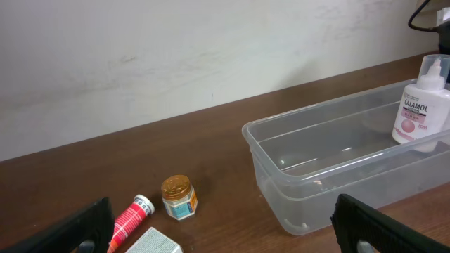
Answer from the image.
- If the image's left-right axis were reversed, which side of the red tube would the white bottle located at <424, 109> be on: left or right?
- left
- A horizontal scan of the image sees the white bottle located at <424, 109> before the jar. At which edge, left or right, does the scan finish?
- left
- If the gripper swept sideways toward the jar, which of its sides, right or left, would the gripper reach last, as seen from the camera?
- left
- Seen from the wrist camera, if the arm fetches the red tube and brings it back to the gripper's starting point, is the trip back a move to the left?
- no
